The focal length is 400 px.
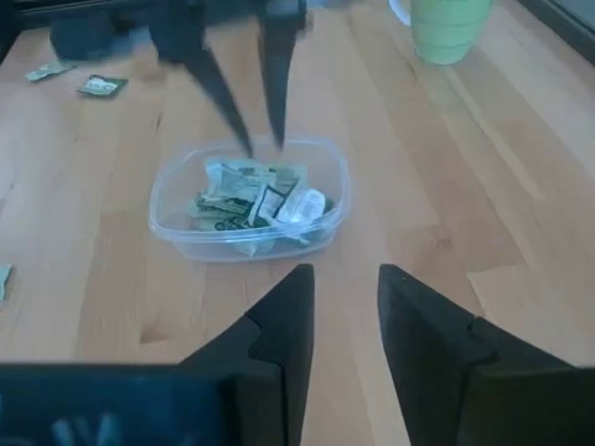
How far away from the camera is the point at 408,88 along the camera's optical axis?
1.421ft

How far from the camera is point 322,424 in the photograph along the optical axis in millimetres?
232

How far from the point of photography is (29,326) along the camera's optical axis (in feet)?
0.953

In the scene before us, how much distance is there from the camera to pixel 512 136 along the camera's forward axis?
372mm

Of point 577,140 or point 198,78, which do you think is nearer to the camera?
point 198,78

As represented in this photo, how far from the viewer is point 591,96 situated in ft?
1.314

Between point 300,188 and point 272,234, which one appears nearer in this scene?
point 272,234

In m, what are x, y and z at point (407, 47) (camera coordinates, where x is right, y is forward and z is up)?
(0.134, 0.486, 0.214)

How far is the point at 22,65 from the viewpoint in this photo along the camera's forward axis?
541mm

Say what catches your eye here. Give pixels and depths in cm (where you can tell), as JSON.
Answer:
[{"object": "clear bin", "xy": [248, 200]}, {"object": "green mug", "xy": [446, 29], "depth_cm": 41.8}]

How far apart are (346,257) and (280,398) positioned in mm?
249

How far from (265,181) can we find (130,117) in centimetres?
22.5

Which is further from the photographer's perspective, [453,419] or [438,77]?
[438,77]

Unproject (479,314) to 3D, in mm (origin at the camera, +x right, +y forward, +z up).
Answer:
(122, 266, -61)

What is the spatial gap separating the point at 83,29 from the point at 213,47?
0.349 metres

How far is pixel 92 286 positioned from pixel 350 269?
0.195m

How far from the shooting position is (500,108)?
40.0 cm

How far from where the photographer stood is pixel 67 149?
0.418 metres
